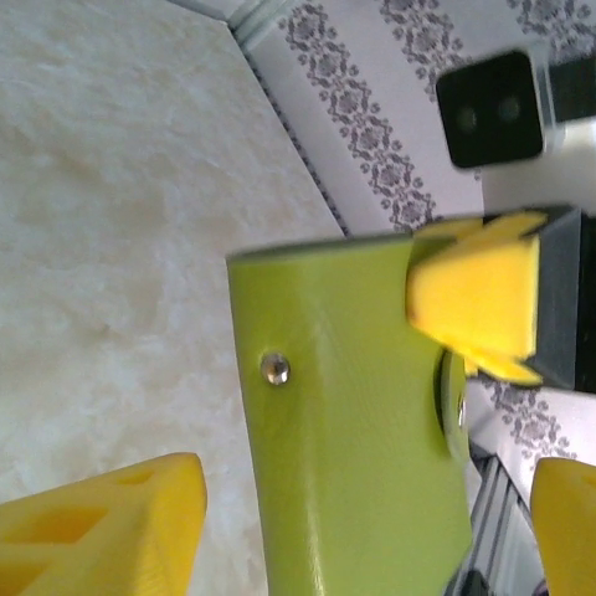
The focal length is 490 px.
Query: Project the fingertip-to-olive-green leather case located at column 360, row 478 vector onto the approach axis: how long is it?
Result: About 0.014 metres along the axis.
